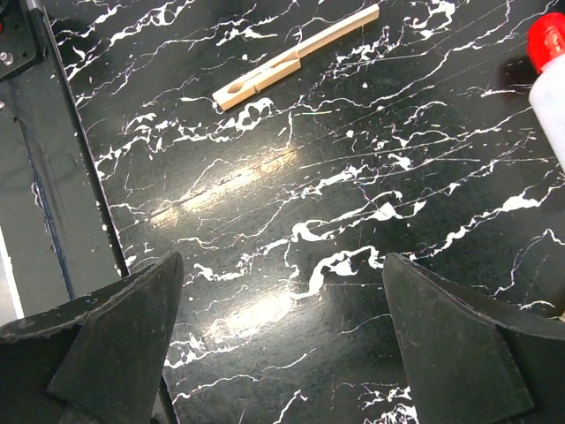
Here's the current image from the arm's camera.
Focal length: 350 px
Question: Drawing a vertical divider line midway between the red cap at (546, 37) and the wooden stick at (285, 64), which side of it is the wooden stick at (285, 64) on, right or left?
Answer: Left

Question: If I crop a thin strip at a time from the left side, which of the red cap at (546, 37) or the wooden stick at (285, 64) stays in the picture longer?
Answer: The red cap

